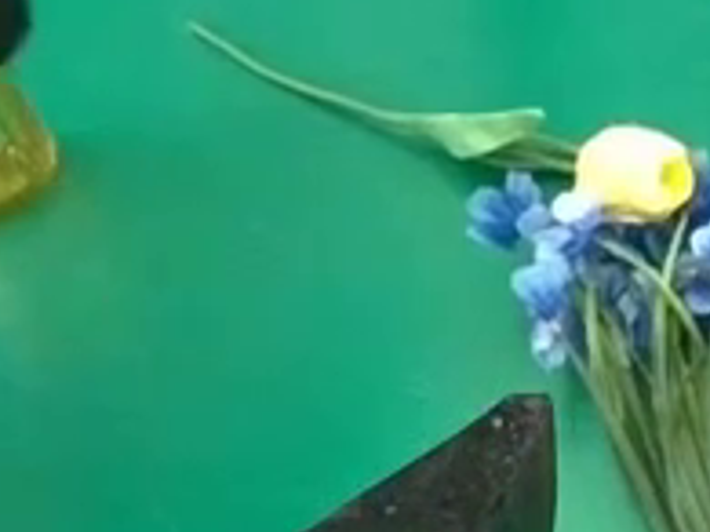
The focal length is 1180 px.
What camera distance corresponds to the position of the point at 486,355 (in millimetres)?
424

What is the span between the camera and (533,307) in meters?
0.393

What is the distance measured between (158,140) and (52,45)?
132 mm

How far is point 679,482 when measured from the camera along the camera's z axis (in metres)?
0.347

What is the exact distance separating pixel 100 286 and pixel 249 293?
68 millimetres

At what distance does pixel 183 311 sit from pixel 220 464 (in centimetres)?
8.3

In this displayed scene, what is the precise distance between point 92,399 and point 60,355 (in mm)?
32

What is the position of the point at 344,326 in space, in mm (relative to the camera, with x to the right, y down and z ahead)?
(-2, 23, 457)

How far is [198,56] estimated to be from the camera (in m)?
0.631

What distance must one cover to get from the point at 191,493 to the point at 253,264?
11.0 centimetres

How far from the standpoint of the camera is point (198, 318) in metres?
0.486

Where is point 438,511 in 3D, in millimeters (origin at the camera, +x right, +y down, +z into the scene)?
(6, 17, 85)

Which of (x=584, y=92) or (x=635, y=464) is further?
(x=584, y=92)

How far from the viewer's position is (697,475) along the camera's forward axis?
1.140 feet

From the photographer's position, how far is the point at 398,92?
55.8cm

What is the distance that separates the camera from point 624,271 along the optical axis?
0.388 metres

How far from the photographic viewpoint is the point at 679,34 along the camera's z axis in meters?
0.529

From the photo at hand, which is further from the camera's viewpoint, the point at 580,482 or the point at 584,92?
the point at 584,92

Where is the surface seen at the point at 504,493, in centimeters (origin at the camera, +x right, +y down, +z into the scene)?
(1.1, 1.7, 8.7)

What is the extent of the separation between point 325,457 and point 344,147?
0.170 metres
